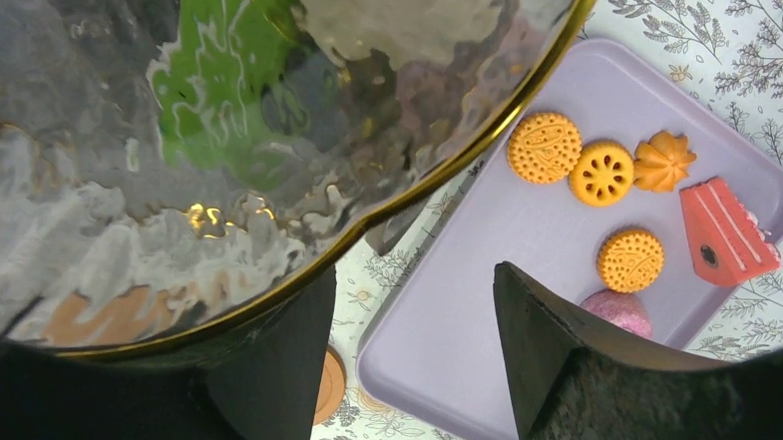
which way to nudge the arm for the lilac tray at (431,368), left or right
Confirmed: right.

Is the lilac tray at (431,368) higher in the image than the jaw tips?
No.

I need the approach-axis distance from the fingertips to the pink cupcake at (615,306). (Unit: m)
The pink cupcake at (615,306) is 0.068 m ahead.

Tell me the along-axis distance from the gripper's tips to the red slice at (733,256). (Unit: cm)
It's 8.1 cm.

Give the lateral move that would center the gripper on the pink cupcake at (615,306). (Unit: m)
Something like 0.146 m right.

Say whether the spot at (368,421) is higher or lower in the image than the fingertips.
The spot at (368,421) is lower in the image.

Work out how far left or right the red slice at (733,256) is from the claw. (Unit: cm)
It's 21.4 cm right.

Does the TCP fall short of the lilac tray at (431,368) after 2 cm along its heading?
yes

